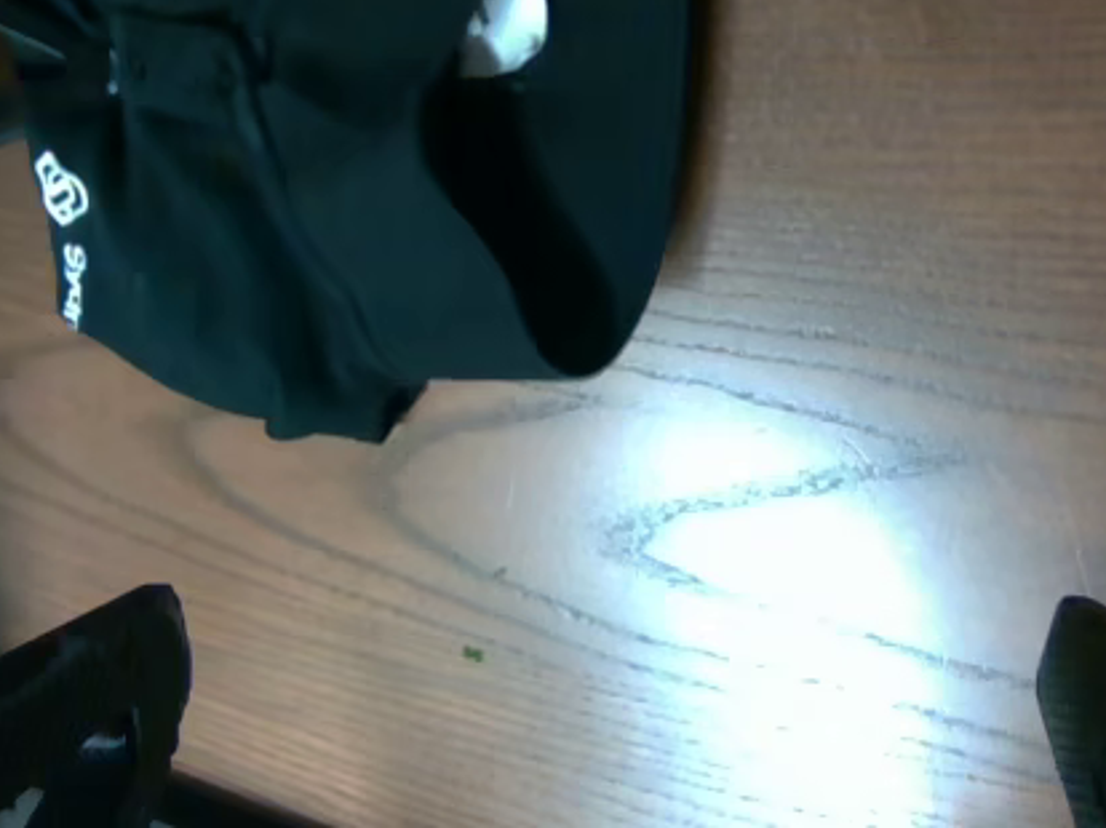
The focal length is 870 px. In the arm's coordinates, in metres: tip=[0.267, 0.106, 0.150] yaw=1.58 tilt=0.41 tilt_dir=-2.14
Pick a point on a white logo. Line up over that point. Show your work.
White logo: pixel (57, 193)
Going straight down, the gripper lands at: (814, 355)
Gap right in the picture ≈ -0.248 m
Gap up in the picture ≈ 0.041 m
Picture right, in the arm's axes = (cos(yaw), sin(yaw)) = (cos(1.58), sin(1.58)) = (-0.009, 1.000)
Picture up, in the arm's axes = (-sin(yaw), cos(yaw)) = (-1.000, -0.009)
Move = gap right × picture right + gap up × picture up = -0.248 × (-0.009, 1.000) + 0.041 × (-1.000, -0.009) = (-0.039, -0.248) m
New position = tip + move = (0.267, 0.106) + (-0.039, -0.248) = (0.228, -0.142) m
Length of the move = √((-0.039)² + (-0.248)²) = 0.251 m
Lined up already (within 0.02 m)? 0.251 ≥ 0.02, so no
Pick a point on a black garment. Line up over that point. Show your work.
Black garment: pixel (356, 134)
Going straight down, the gripper lands at: (814, 355)
Gap right in the picture ≈ -0.128 m
Gap up in the picture ≈ 0.060 m
Picture right, in the arm's axes = (cos(yaw), sin(yaw)) = (cos(1.58), sin(1.58)) = (-0.009, 1.000)
Picture up, in the arm's axes = (-sin(yaw), cos(yaw)) = (-1.000, -0.009)
Move = gap right × picture right + gap up × picture up = -0.128 × (-0.009, 1.000) + 0.060 × (-1.000, -0.009) = (-0.059, -0.129) m
New position = tip + move = (0.267, 0.106) + (-0.059, -0.129) = (0.208, -0.023) m
Length of the move = √((-0.059)² + (-0.129)²) = 0.142 m
Lined up already (within 0.02 m)? 0.142 ≥ 0.02, so no
